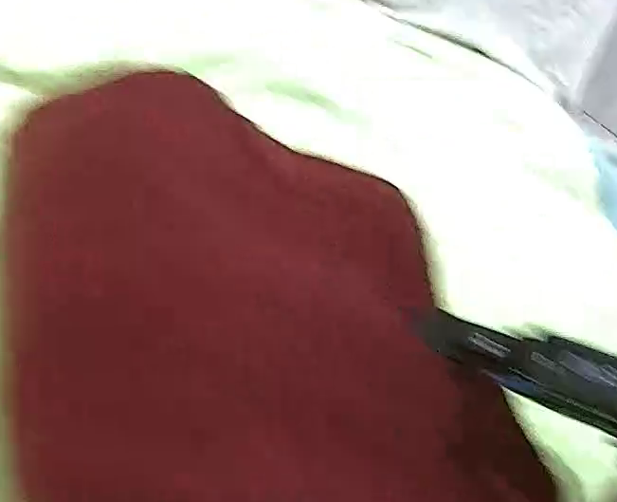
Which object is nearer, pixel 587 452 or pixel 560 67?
pixel 587 452

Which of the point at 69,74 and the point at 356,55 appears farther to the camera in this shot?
the point at 356,55

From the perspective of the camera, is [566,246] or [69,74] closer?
[69,74]

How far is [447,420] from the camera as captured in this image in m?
0.217

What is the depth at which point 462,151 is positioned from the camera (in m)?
0.548

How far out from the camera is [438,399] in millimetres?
218

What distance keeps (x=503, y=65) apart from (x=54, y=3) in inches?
22.91

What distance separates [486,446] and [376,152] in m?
0.273

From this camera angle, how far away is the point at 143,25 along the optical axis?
386 mm

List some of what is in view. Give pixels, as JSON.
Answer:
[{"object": "dark red ribbed knit garment", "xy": [232, 338]}]

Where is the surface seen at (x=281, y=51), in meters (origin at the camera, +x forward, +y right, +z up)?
(0.453, -0.025, 0.161)

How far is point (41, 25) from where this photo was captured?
0.329m

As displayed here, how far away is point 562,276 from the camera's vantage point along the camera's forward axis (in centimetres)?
50.7

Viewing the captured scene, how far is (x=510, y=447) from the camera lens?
0.226 metres

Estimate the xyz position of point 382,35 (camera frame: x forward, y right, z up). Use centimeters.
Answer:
(57.8, 6.9, 22.6)

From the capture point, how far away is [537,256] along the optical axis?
50.3cm

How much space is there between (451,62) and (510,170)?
0.488 feet

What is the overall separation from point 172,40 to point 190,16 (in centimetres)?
4.2
